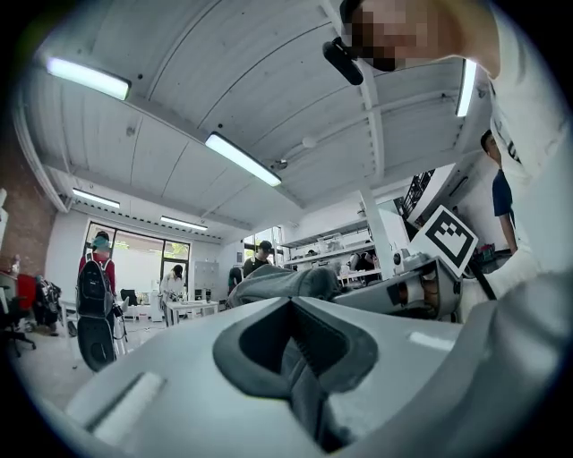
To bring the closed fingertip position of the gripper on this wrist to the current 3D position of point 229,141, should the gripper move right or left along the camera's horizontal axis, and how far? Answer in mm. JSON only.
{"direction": "left", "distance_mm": 636}

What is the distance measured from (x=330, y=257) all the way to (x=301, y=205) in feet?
4.670

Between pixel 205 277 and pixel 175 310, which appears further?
pixel 205 277

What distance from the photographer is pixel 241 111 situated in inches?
46.98

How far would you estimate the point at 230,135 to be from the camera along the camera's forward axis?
1.456 metres

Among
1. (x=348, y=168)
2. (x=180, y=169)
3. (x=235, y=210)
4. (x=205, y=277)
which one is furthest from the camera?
(x=205, y=277)

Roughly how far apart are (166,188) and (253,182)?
175.7 cm

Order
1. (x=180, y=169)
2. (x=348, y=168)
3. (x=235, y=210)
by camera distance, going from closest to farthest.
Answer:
(x=180, y=169) → (x=348, y=168) → (x=235, y=210)

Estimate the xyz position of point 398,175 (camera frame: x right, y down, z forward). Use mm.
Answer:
(2247, -1096, 2187)

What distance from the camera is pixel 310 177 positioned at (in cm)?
246.0

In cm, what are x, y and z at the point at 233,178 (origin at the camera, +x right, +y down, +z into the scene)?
(-96.7, -90.5, 220.8)

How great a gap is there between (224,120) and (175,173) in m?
1.323

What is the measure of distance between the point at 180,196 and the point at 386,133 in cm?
391.7

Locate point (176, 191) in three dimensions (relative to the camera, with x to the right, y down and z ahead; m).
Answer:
(-2.216, -0.754, 2.200)

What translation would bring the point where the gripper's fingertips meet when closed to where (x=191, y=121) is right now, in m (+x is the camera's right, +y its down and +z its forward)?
(-1.153, -1.339, 1.023)

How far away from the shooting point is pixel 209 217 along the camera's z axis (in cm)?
309.8

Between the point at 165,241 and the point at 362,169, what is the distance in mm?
5871

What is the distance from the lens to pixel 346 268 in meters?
1.996

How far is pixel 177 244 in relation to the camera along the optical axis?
3.913 m

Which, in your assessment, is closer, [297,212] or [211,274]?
[297,212]

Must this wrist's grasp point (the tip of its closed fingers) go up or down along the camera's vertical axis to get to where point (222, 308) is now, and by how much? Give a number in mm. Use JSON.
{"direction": "down", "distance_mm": 2745}

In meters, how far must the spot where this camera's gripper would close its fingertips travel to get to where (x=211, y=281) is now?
4.929

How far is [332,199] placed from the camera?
9.298 ft

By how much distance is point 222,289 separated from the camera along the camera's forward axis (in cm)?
441.1

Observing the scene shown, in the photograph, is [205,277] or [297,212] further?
[205,277]

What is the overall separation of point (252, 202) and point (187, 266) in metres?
3.430

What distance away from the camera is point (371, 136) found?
1612mm
